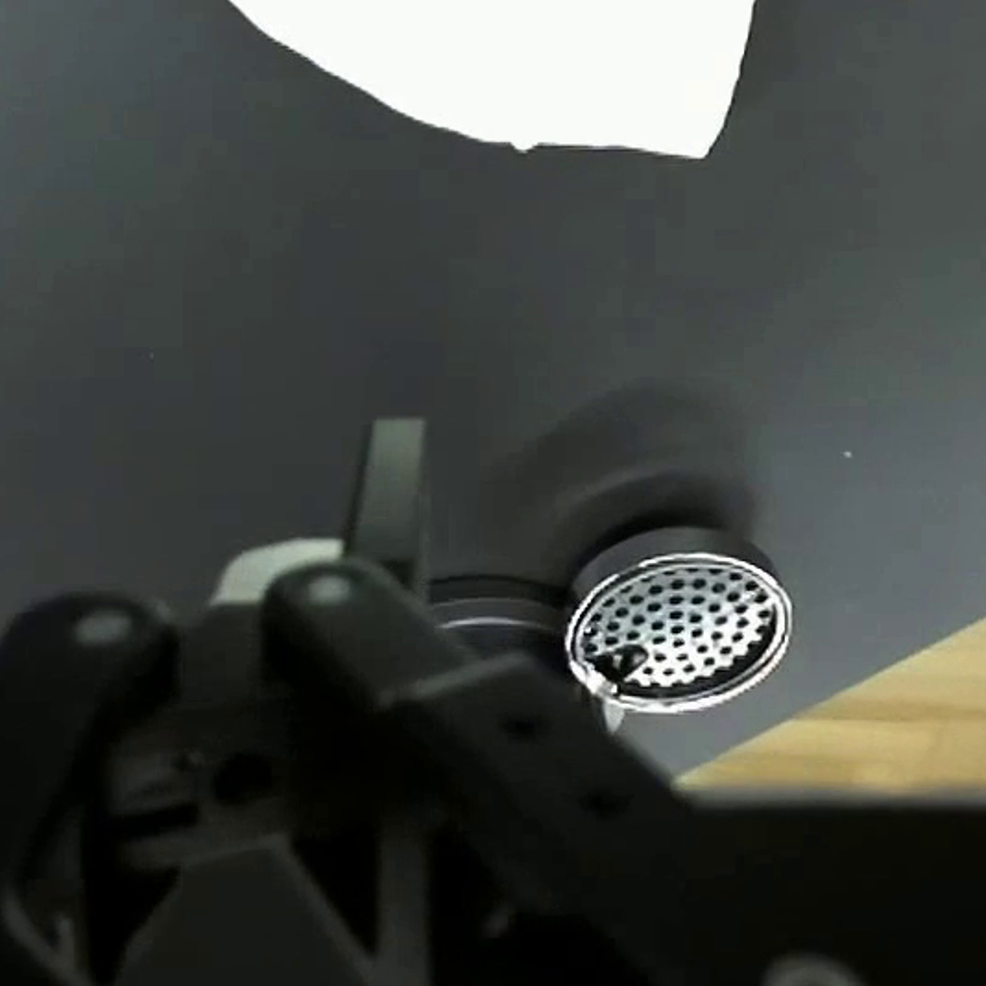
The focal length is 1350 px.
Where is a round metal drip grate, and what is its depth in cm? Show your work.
Pixel: (682, 630)
Edge pixels: (569, 620), (791, 620)
Apparent span = 791 - 569 = 222 px
Physical span ≈ 9.0 cm
Distance = focal length × physical span / apparent span = 1350 × 9.0 / 222 = 54.7 cm
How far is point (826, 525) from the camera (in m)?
0.560
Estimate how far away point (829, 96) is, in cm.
44.3
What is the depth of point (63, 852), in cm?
8.9
